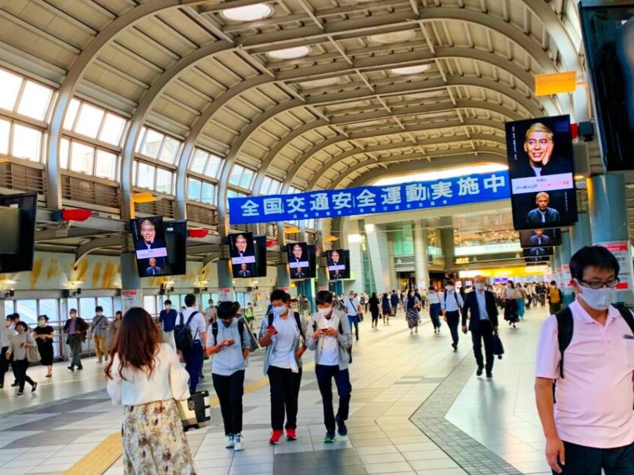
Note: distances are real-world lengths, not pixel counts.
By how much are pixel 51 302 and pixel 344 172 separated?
2463cm

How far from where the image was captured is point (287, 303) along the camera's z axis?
7979 millimetres

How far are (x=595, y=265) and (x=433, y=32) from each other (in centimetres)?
2323

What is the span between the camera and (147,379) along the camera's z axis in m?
4.63

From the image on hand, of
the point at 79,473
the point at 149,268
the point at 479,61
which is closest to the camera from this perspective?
the point at 79,473

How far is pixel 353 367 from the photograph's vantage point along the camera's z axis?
1615cm

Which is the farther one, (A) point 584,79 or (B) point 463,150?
(B) point 463,150

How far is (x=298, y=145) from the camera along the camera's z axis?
39.6 meters

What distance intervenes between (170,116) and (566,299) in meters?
16.4

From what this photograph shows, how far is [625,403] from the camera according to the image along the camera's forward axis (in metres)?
3.20

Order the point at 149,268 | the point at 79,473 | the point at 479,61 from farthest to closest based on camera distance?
the point at 479,61 > the point at 149,268 > the point at 79,473

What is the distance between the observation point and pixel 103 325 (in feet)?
72.8

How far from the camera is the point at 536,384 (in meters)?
3.26

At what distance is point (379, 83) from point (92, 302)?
15224 mm

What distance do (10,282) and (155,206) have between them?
6.71 meters

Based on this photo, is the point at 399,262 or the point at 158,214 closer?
the point at 158,214

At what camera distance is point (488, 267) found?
221 ft

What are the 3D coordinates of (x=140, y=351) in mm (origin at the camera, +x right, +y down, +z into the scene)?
(-1158, 746, 4568)

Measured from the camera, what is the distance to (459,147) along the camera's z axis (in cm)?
4484

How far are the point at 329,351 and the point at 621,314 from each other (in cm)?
470

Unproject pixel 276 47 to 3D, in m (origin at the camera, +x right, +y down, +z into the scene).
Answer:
(-1.41, -6.59, 24.41)

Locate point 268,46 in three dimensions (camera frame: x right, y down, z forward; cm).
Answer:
(-168, -659, 2433)

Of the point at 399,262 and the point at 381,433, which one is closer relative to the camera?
the point at 381,433
